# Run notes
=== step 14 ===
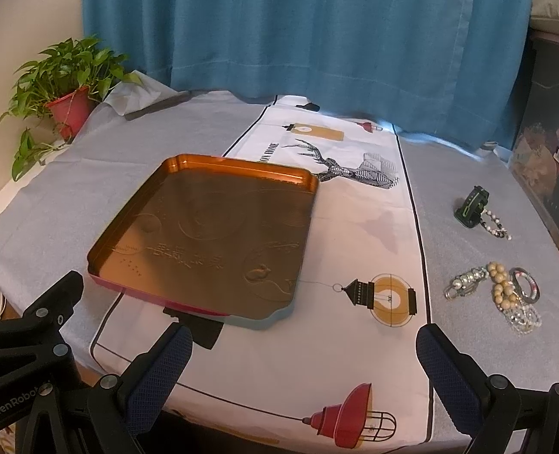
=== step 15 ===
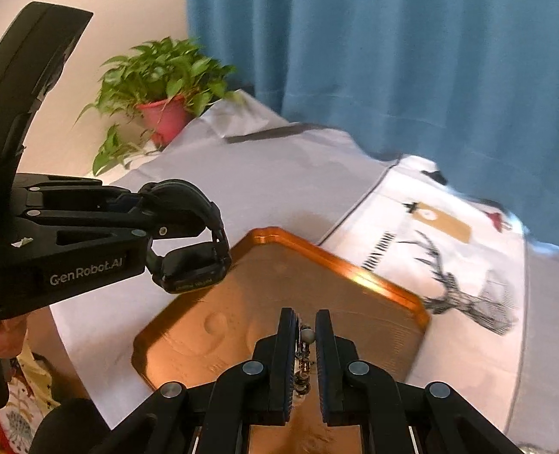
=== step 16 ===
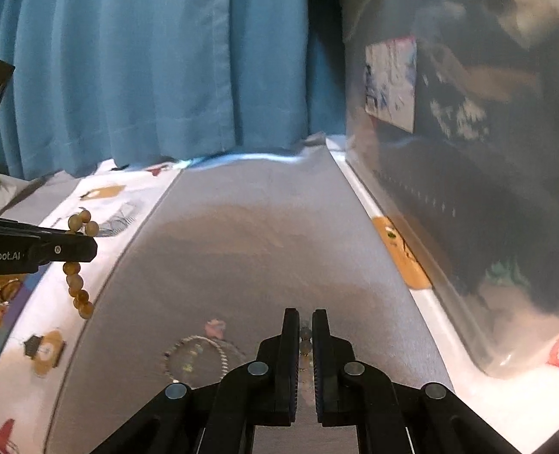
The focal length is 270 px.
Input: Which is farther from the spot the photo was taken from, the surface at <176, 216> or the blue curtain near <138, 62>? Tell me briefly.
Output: Looks like the blue curtain near <138, 62>.
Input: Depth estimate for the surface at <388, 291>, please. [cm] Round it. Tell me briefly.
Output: Depth: 24 cm.
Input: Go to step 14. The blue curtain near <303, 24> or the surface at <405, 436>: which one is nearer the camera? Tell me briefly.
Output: Closer: the surface at <405, 436>
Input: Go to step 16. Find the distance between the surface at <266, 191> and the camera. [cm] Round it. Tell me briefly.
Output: It's 45 cm away.
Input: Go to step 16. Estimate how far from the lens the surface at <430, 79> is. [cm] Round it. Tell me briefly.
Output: About 19 cm from the camera.
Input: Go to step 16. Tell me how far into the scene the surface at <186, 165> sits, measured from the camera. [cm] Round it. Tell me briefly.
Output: The camera is 59 cm from the surface at <186, 165>.
